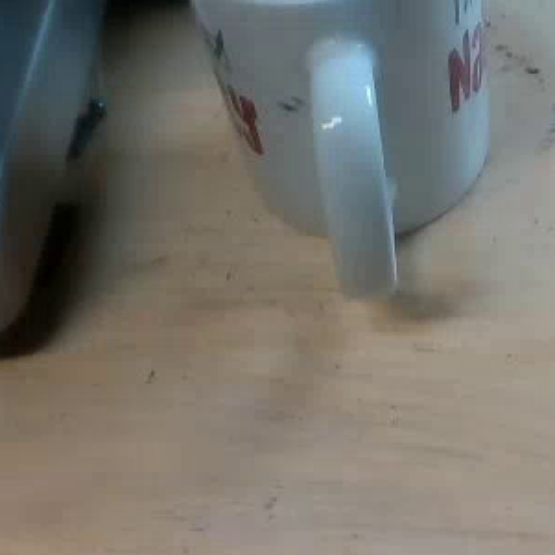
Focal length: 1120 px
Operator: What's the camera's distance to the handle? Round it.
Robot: About 27 cm.
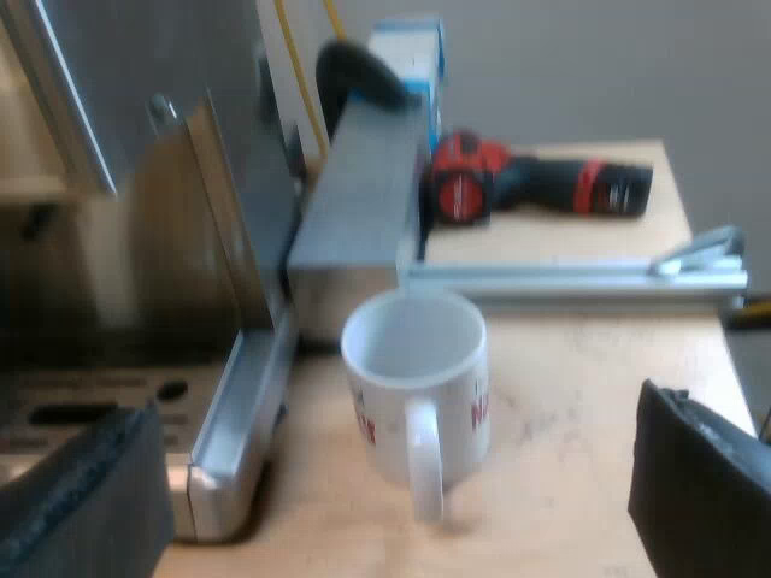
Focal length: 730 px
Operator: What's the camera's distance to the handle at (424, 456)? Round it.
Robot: About 37 cm.
